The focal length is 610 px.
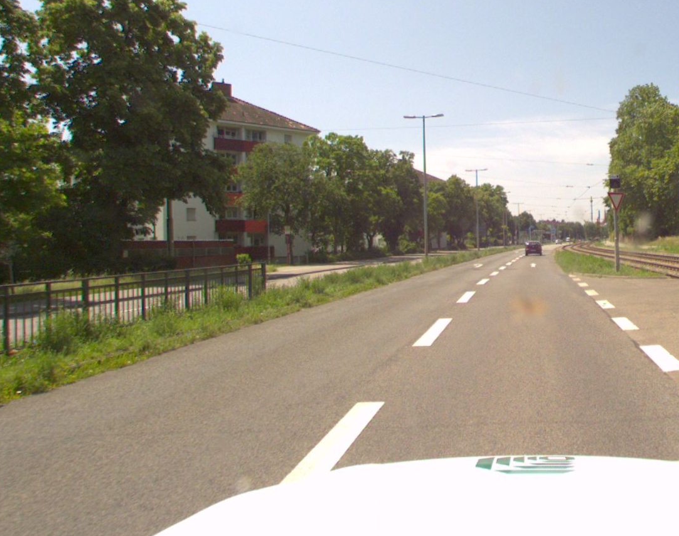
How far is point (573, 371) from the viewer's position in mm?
6420

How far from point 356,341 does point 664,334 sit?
464 centimetres

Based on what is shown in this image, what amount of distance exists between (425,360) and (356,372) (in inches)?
36.9

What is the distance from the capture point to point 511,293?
16.8 meters

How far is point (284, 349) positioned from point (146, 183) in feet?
93.1

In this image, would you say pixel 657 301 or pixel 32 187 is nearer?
pixel 657 301

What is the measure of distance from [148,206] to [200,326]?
28.3 meters

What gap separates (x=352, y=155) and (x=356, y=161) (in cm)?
184

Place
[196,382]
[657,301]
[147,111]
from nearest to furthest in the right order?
1. [196,382]
2. [657,301]
3. [147,111]

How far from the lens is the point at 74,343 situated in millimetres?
9601

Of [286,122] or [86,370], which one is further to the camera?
[286,122]

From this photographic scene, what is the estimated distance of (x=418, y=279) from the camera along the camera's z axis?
26574 mm

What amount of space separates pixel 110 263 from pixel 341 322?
22862 millimetres

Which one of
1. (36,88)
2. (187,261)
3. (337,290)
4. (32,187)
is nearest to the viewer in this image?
(337,290)

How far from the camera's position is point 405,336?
994 cm

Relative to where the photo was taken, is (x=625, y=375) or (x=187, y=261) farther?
(x=187, y=261)

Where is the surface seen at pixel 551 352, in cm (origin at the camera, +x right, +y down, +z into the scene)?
(276, 111, 762)

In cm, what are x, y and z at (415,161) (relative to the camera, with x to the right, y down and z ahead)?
(1007, -1367, 7926)

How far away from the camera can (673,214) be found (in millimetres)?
68934

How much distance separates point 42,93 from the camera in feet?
107

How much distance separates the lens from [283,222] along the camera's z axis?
5797cm

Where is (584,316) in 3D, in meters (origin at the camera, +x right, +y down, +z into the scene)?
(4.65, 0.95, 10.96)

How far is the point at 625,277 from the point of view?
19.4m
